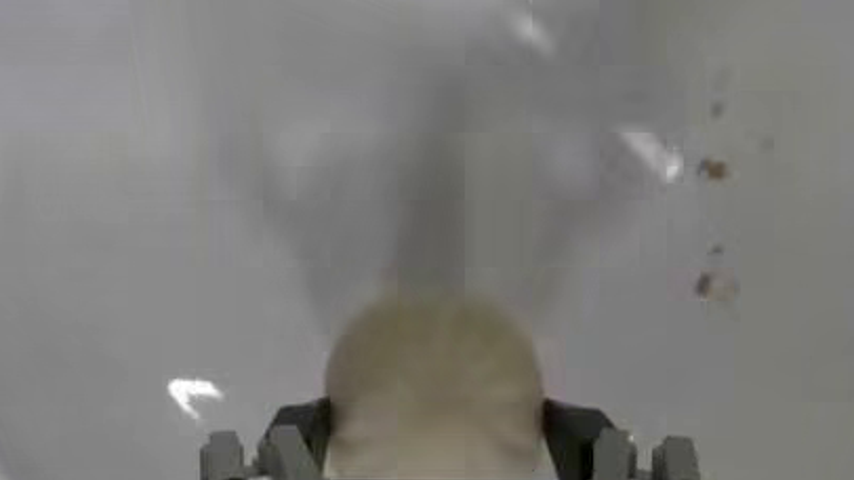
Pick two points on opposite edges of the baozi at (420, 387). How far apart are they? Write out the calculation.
Real span ≈ 7.0 cm
Edge pixels: (327, 387), (541, 387)
Span in pixels = 541 - 327 = 214 px
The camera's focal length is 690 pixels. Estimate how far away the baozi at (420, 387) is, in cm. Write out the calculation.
Distance from the camera = focal length × real span / span in pixels = 690 × 7.0 / 214 = 22.6 cm
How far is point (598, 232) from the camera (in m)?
0.347
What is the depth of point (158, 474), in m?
0.317
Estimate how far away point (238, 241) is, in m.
0.320
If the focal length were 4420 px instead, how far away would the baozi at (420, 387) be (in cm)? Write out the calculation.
Distance from the camera = focal length × real span / span in pixels = 4420 × 7.0 / 214 = 144.6 cm
